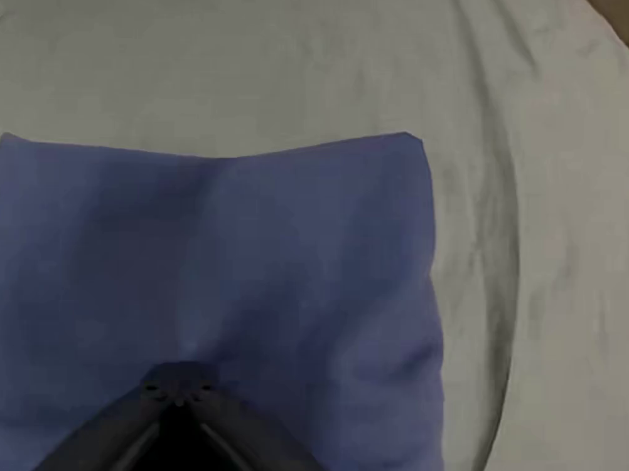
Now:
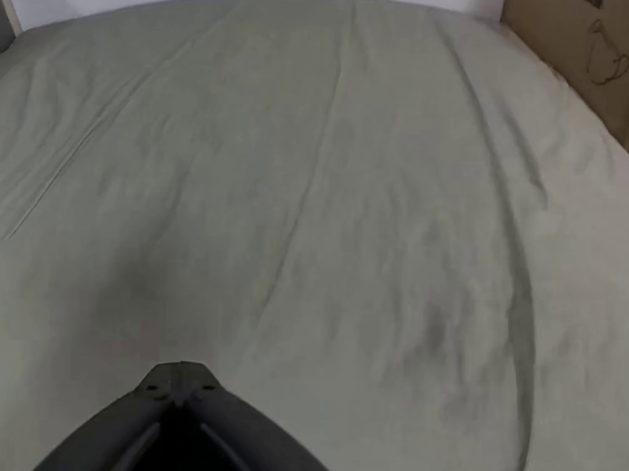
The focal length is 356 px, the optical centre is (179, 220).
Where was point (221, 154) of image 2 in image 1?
[103, 24]
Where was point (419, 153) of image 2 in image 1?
[356, 6]
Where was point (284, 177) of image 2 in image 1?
[165, 35]
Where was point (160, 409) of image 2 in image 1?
on the gripper
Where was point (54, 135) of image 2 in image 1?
out of view
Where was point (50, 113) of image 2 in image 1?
out of view
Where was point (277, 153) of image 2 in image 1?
[166, 15]
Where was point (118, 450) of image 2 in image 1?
on the gripper
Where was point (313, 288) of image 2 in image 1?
[162, 153]
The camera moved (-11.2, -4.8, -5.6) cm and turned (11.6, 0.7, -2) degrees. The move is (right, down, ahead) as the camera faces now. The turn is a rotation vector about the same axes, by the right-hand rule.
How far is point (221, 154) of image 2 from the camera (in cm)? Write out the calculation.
Match in image 1: (103, 24)
Lens distortion: too large to triangulate
Estimated depth ≈ 37.2 cm
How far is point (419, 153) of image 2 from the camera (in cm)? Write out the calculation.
Match in image 1: (356, 6)
Lens distortion: too large to triangulate
Estimated depth ≈ 32.6 cm
